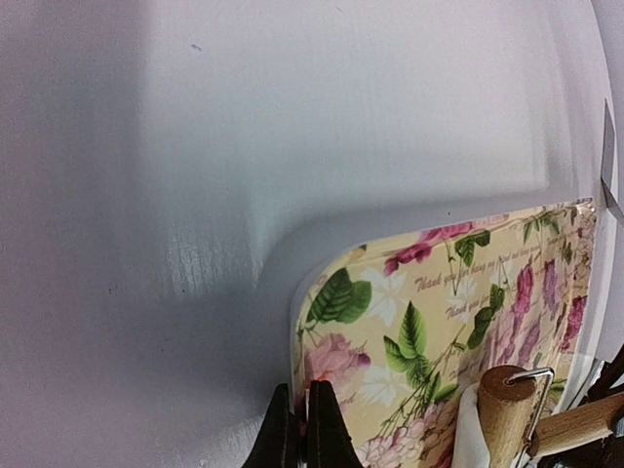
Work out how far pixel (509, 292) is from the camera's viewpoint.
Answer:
15.6 centimetres
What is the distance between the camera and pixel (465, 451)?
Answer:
13.0 centimetres
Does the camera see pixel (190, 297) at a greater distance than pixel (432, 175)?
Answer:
no
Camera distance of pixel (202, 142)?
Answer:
7.8 centimetres
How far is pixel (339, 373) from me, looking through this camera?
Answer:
10.2 centimetres
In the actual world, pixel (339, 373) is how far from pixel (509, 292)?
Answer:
11.5 centimetres
